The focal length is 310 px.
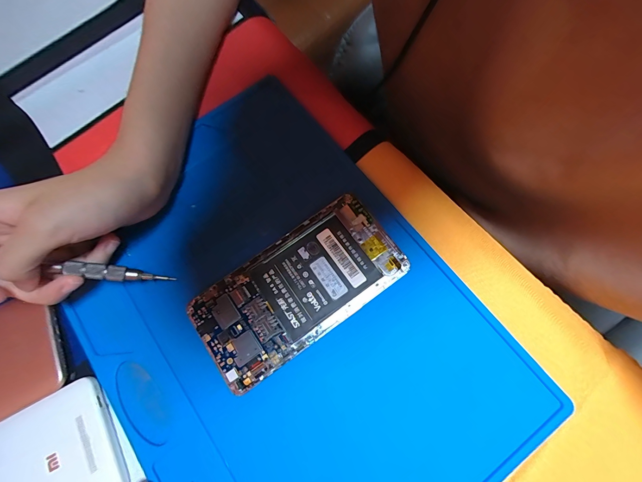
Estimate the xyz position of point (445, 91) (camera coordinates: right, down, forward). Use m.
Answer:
(0.132, -0.157, 0.325)

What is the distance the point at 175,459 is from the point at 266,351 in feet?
0.272

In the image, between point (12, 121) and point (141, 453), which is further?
point (12, 121)

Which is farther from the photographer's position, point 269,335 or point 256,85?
point 256,85

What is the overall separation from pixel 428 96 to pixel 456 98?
3.0 centimetres

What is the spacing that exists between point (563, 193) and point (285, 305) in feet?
0.734

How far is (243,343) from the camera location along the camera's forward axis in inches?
7.81

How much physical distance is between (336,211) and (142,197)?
12.6 centimetres

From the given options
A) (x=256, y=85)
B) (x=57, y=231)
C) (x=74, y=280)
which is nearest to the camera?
(x=57, y=231)

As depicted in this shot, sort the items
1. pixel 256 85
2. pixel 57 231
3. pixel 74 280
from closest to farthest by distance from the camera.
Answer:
pixel 57 231
pixel 74 280
pixel 256 85

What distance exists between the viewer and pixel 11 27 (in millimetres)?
438

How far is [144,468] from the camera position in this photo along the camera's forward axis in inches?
7.34

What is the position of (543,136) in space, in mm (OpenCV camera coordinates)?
(163, -76, 226)

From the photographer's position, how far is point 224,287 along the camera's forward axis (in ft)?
0.687

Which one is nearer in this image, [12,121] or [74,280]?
[74,280]

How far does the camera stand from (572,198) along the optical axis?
22.9cm

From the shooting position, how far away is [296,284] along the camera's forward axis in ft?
0.691

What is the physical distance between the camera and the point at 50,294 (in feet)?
0.613

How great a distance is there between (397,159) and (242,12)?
8.32 inches

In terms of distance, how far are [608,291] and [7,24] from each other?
75.0cm

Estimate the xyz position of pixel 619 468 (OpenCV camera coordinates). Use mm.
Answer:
(176, 134, 182)

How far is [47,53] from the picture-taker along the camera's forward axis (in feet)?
0.973

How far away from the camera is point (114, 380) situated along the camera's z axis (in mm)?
201
